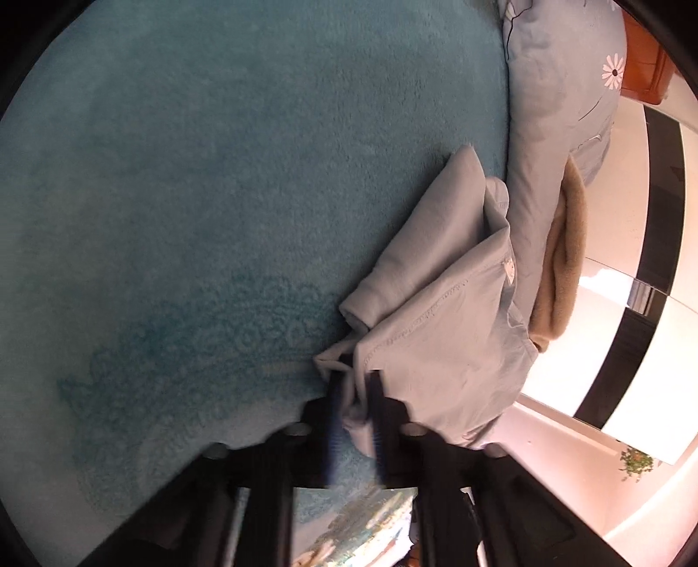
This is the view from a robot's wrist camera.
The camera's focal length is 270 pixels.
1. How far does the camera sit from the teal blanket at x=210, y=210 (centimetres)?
9.0 centimetres
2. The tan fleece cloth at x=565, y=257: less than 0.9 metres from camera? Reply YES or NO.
YES
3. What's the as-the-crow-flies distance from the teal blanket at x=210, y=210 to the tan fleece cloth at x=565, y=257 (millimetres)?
492 millimetres
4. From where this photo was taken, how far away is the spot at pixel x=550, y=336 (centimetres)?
42.6 centimetres
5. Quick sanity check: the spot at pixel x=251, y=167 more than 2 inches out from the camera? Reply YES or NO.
YES
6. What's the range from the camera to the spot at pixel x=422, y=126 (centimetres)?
15.4 centimetres
